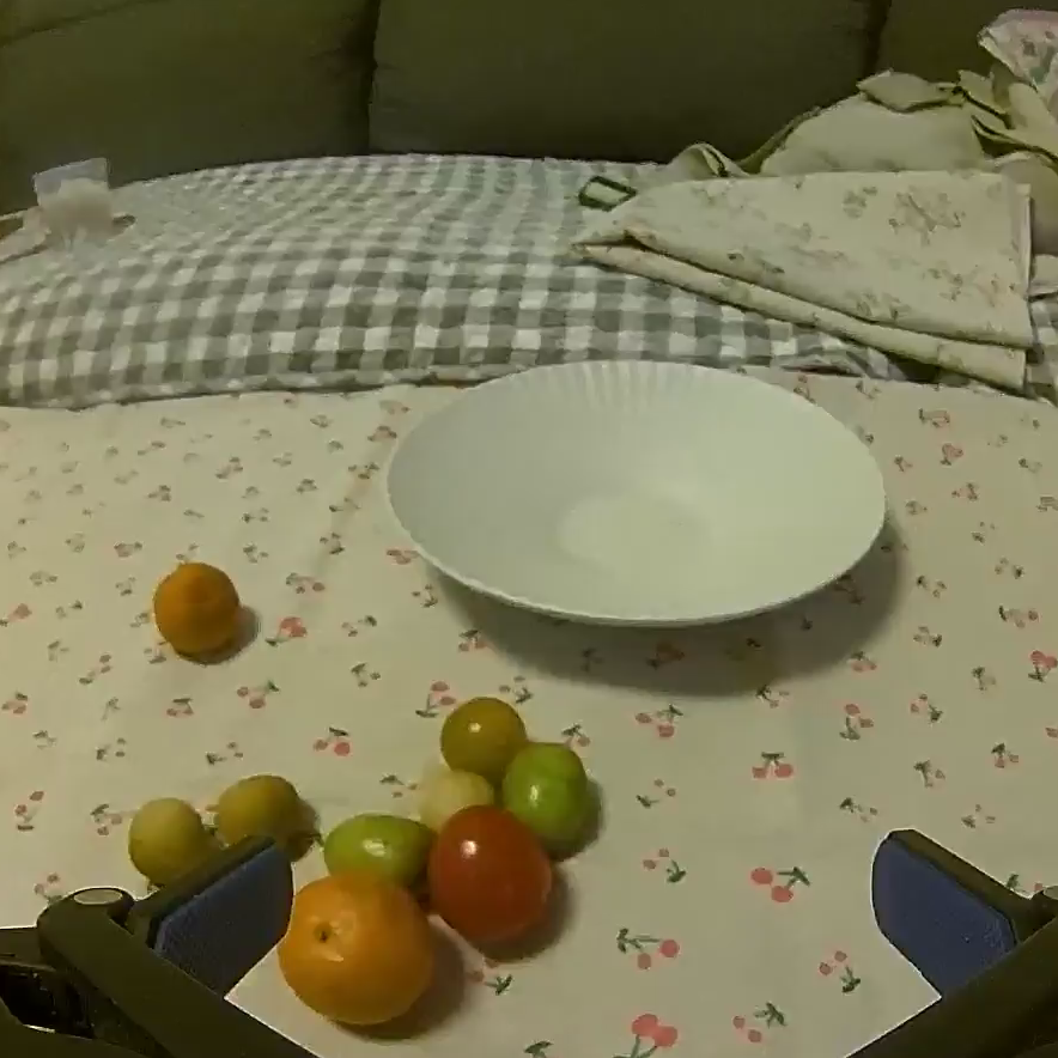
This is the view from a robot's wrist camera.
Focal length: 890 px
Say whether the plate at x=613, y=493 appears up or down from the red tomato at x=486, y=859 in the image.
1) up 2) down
1) up
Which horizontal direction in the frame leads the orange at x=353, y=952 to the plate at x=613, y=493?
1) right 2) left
1) right
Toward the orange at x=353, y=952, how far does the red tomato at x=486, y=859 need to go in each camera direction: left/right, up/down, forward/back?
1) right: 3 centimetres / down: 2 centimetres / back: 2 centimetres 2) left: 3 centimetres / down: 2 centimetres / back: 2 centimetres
2) left: 3 centimetres / down: 2 centimetres / back: 2 centimetres
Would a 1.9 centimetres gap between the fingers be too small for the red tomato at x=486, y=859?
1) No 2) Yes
2) Yes
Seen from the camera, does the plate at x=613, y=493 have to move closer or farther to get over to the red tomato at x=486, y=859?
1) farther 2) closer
2) closer
